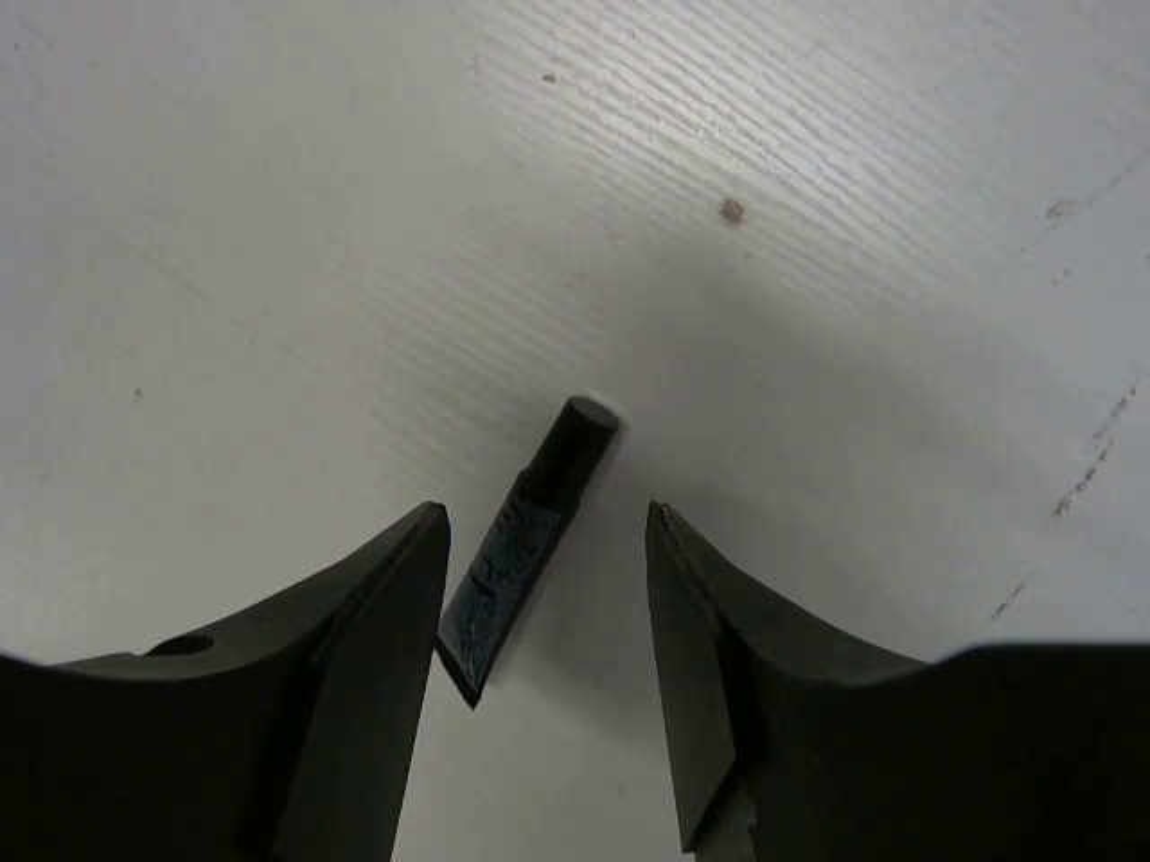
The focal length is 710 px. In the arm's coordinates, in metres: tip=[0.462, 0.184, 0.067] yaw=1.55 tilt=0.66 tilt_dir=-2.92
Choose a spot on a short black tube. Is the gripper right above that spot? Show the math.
Short black tube: at (572, 440)
Going straight down, the gripper lands at: (579, 469)
Error right in the picture ≈ -0.001 m
Error up in the picture ≈ 0.008 m
Picture right, in the arm's axes = (cos(yaw), sin(yaw)) = (cos(1.55), sin(1.55)) = (0.021, 1.000)
Picture up, in the arm's axes = (-sin(yaw), cos(yaw)) = (-1.000, 0.021)
Move = error right × picture right + error up × picture up = -0.001 × (0.021, 1.000) + 0.008 × (-1.000, 0.021) = (-0.008, -0.001) m
New position = tip + move = (0.462, 0.184) + (-0.008, -0.001) = (0.454, 0.183) m
Distance to move = √((-0.008)² + (-0.001)²) = 0.008 m
Lined up (within 0.02 m)? 0.008 < 0.02, so yes
